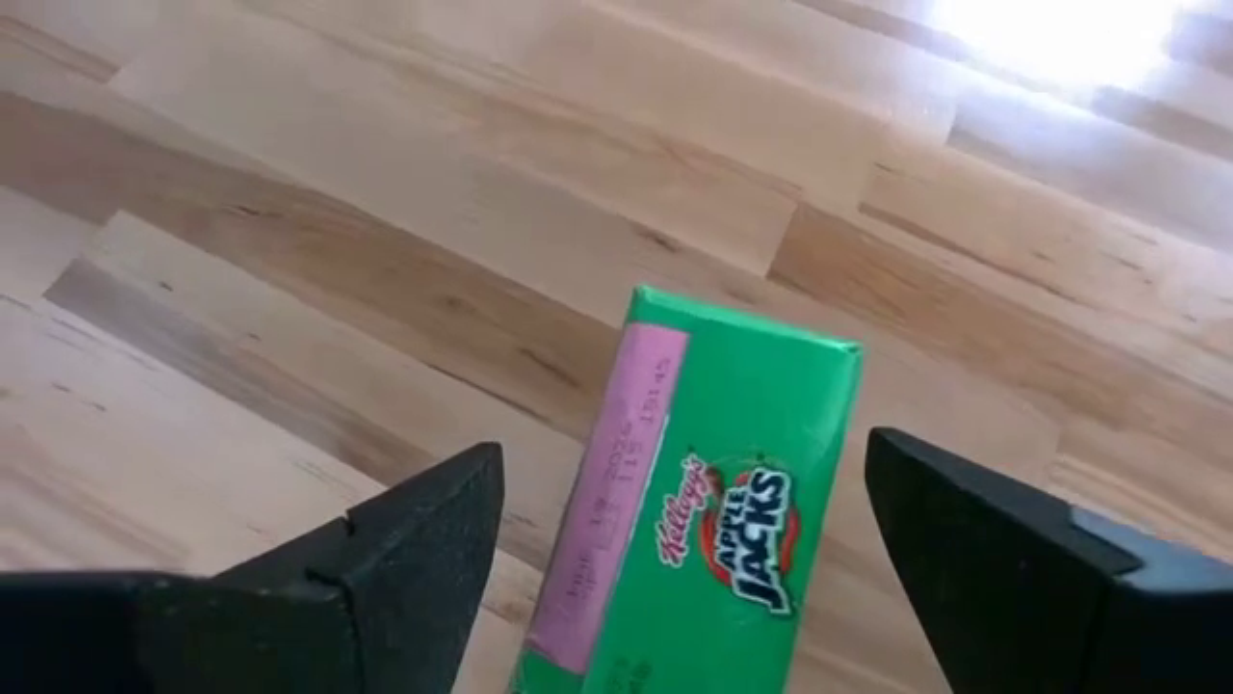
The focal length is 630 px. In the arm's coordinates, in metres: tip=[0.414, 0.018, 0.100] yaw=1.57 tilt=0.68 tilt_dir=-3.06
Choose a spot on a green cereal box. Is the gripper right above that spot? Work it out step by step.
Green cereal box: at (690, 527)
Going straight down, the gripper lands at: (689, 451)
Gap right in the picture ≈ 0.000 m
Gap up in the picture ≈ -0.013 m
Picture right, in the arm's axes = (cos(yaw), sin(yaw)) = (cos(1.57), sin(1.57)) = (0.001, 1.000)
Picture up, in the arm's axes = (-sin(yaw), cos(yaw)) = (-1.000, 0.001)
Move = gap right · picture right + gap up · picture up = 0.000 · (0.001, 1.000) + (-0.013) · (-1.000, 0.001) = (0.013, 0.000) m
Goal = tip + move = (0.414, 0.018) + (0.013, 0.000) = (0.427, 0.018) m
Length of the move = √(0.013² + 0.000²) = 0.013 m
Lined up (within 0.02 m)? 0.013 < 0.02, so yes
